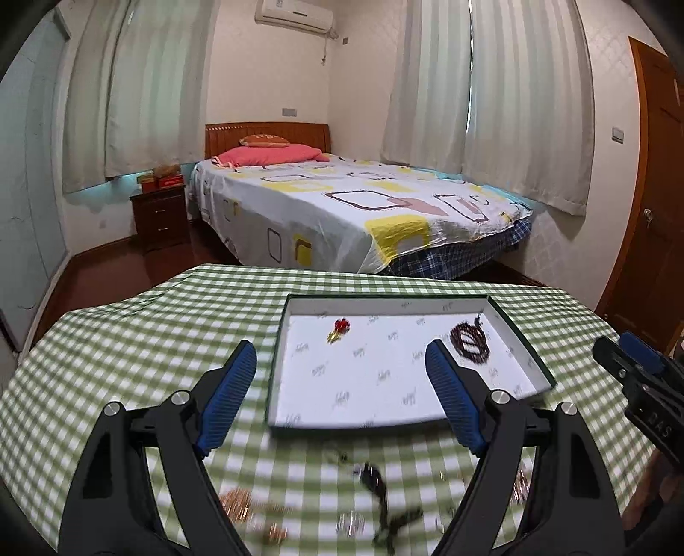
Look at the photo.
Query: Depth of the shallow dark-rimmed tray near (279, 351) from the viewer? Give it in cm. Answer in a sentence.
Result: The depth of the shallow dark-rimmed tray near (279, 351) is 29.1 centimetres.
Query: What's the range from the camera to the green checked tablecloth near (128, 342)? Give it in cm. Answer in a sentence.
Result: Measured from the camera, the green checked tablecloth near (128, 342) is 28.7 centimetres away.
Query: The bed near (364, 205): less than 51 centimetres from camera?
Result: no
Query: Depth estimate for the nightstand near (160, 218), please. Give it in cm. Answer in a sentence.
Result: As far as I can tell, the nightstand near (160, 218) is 165.6 centimetres from the camera.
